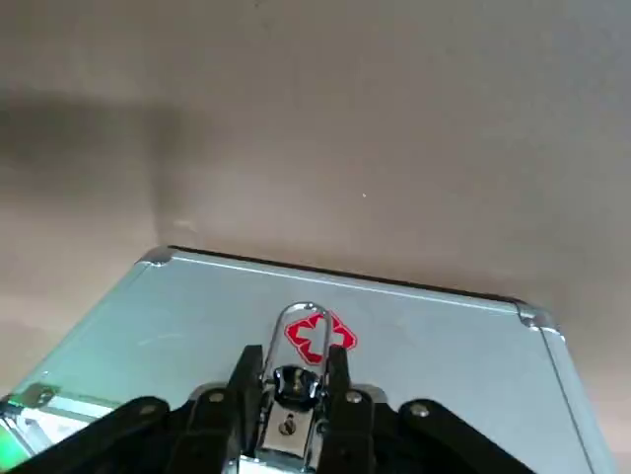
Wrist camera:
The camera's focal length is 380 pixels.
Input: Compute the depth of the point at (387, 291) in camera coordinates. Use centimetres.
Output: It's about 21.2 cm away.
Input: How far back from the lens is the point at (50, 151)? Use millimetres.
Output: Approximately 227 mm.
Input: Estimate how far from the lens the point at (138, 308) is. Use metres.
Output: It's about 0.197 m away.
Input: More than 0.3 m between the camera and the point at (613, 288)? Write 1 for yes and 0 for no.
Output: 0
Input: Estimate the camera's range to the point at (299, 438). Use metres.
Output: Roughly 0.130 m.
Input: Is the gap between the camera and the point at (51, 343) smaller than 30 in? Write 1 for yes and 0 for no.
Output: 1
